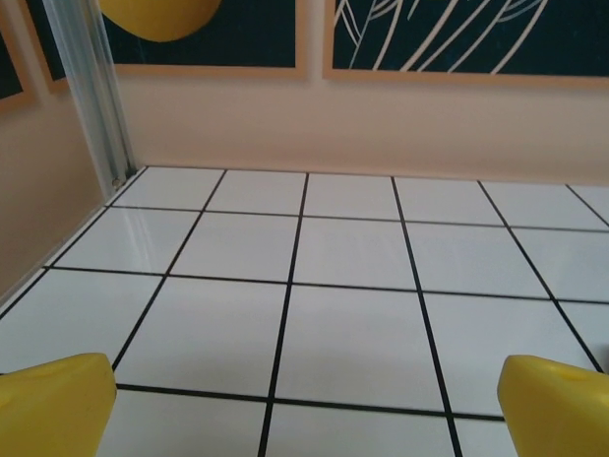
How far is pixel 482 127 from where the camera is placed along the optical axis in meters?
0.458

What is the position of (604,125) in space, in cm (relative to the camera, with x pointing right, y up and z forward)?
(34.3, 11.7, 44.4)

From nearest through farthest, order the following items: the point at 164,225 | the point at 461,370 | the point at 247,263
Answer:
the point at 461,370 < the point at 247,263 < the point at 164,225

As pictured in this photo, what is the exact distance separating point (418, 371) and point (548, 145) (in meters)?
0.365

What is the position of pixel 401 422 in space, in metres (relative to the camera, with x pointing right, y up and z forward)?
(0.053, -0.105, 0.210)

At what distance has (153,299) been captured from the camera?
28.9 centimetres

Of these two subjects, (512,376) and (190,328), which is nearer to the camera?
(512,376)

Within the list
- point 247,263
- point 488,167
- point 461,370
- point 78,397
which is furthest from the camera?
point 488,167

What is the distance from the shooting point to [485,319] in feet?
0.896

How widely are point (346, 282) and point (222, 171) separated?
24.0cm

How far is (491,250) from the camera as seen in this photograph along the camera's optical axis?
34.2 centimetres

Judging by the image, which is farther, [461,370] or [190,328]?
[190,328]

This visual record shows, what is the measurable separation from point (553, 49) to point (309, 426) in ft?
1.449

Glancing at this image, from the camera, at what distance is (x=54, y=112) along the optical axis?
0.414 metres

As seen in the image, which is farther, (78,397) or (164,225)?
(164,225)

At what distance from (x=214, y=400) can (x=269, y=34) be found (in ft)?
1.228

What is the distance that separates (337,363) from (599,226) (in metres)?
0.312

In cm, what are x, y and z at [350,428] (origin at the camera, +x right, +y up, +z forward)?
(2.5, -10.7, 20.6)

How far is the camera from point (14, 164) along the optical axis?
36.1 cm

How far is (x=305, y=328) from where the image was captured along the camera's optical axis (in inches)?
10.45

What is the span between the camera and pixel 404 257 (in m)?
0.333

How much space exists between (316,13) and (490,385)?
0.383 metres

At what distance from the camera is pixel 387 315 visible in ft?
0.905
